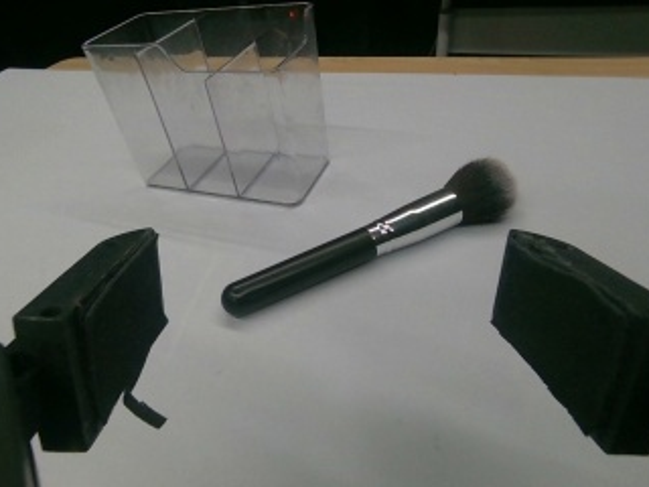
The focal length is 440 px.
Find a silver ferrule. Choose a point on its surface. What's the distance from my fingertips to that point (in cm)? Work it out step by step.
Where the fingertips would meet: at (328, 269), depth ~ 11.2 cm
Silver ferrule: at (428, 216), depth ~ 22.5 cm
Ahead = object depth - fingertip depth = 22.5 - 11.2 = 11.3 cm
Right of the fingertips ~ 6.0 cm
Down from the fingertips ~ -2.0 cm
Distance = sqrt(ahead**2 + right**2 + down**2) = sqrt(11.3**2 + 6.0**2 + (-2.0)**2) = 12.9 cm
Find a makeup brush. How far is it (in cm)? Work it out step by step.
Position in the image: (475, 199)
Opposite edges: (235, 316), (512, 177)
Apparent size = sqrt((512 - 235)**2 + (316 - 177)**2) = 310 px
Actual size ~ 15.7 cm
Depth = focal length * actual size / apparent size = 440 * 15.7 / 310 = 22.3 cm
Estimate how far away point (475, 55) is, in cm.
157.6
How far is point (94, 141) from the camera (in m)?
0.398
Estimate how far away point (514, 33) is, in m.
1.479
